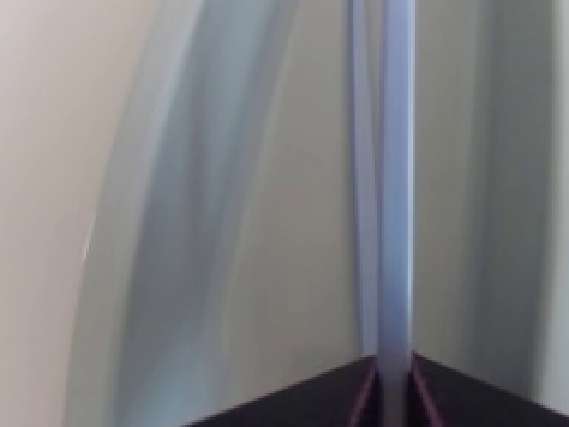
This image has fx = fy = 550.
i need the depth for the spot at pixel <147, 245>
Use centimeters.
10.4

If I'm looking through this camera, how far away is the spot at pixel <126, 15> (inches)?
7.0

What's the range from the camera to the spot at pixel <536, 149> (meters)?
0.110

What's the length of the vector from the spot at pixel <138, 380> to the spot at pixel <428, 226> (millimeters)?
84

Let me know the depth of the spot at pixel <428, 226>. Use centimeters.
14.3

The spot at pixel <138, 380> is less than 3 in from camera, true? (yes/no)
no

